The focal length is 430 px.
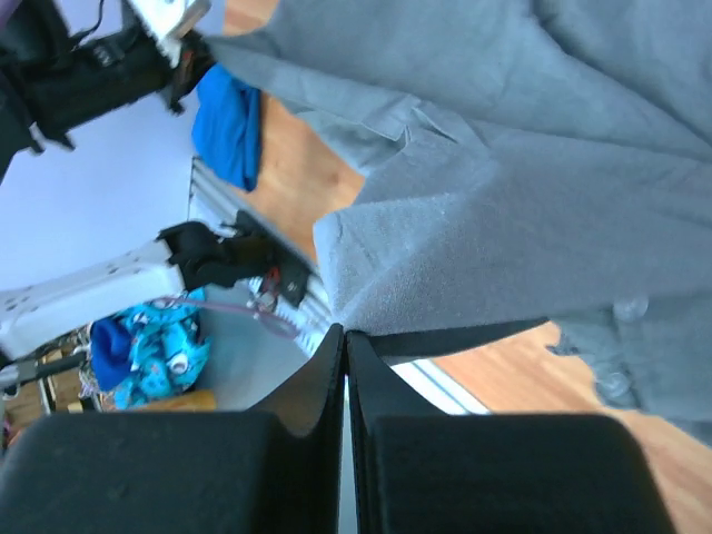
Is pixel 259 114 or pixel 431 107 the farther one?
pixel 259 114

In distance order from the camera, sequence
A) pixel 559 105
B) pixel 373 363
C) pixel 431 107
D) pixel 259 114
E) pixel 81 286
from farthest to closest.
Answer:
pixel 259 114
pixel 81 286
pixel 431 107
pixel 559 105
pixel 373 363

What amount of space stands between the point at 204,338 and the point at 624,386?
788mm

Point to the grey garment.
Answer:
(534, 167)

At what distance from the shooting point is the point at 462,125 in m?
0.31

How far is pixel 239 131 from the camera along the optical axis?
61.3 cm

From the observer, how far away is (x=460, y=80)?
35.2 centimetres

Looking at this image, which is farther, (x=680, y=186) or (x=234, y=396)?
(x=234, y=396)

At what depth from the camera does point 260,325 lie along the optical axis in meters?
0.71

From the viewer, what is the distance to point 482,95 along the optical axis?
33.8cm

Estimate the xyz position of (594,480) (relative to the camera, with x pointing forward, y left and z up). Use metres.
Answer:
(0.030, -0.017, -0.015)

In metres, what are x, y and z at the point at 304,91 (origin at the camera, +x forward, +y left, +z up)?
(0.378, 0.041, 0.152)

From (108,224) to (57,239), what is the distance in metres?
0.09

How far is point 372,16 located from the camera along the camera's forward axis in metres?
0.41

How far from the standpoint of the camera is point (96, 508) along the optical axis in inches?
1.13

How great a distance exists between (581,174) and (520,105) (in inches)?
3.66

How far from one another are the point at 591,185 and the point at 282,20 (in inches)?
13.65

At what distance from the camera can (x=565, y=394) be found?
13.28 inches
